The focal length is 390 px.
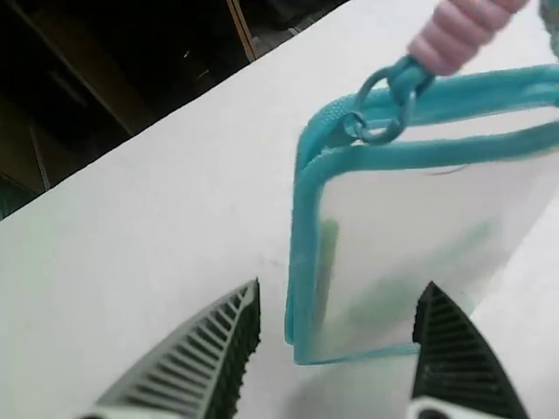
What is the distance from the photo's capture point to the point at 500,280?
0.292 metres

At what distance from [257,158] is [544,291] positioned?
275mm

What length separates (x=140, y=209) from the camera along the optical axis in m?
0.440

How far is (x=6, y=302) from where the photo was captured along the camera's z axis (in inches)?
17.63

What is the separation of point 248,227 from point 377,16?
0.280m

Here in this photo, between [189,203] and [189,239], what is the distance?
4.2 cm

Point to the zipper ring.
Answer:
[380,108]

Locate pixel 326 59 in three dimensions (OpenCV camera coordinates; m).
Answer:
(0.053, -0.169, 0.440)

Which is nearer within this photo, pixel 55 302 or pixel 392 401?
pixel 392 401

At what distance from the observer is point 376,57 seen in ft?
1.378

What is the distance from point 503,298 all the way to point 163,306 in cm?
28.8

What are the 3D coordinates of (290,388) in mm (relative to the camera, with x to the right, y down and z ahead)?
(9, 138, 309)

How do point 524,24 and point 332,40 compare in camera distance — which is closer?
point 524,24

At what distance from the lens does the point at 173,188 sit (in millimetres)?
437

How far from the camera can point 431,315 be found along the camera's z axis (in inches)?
4.35

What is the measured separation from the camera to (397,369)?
0.949 ft

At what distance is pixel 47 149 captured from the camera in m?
1.376

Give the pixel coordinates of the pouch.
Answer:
(410, 236)

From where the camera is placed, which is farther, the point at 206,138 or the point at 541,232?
the point at 206,138
